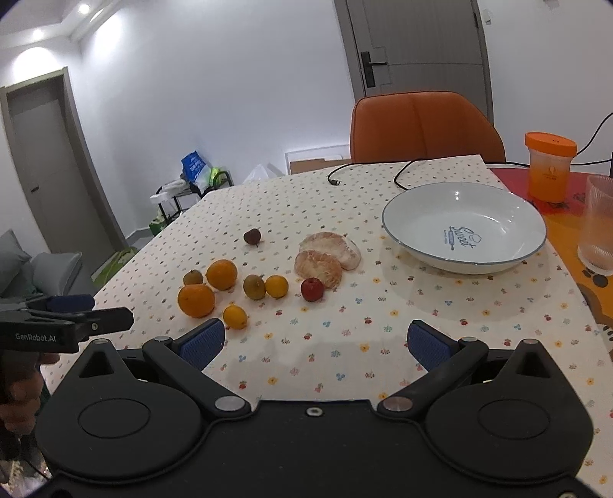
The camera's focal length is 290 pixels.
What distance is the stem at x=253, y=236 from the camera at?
41.0 centimetres
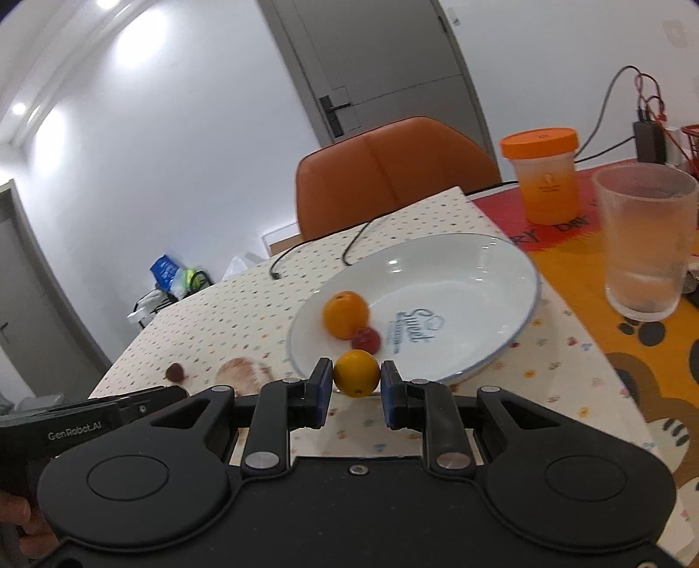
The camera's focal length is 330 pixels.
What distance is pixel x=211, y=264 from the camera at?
191.0 centimetres
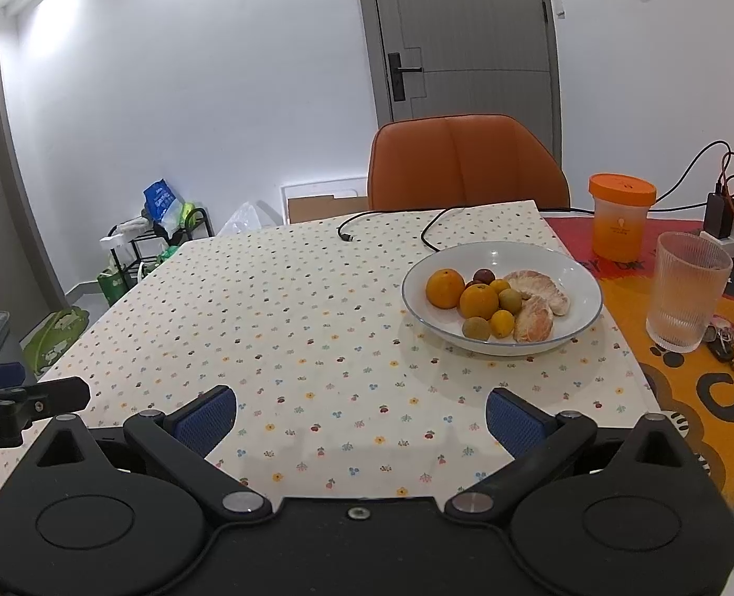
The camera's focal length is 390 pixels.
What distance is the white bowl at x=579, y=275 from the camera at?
37.5 centimetres
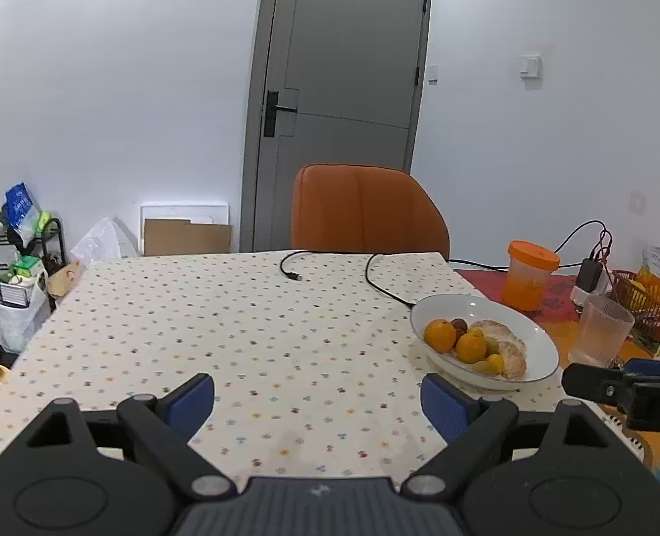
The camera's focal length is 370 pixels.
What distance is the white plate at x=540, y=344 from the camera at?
42.6 centimetres
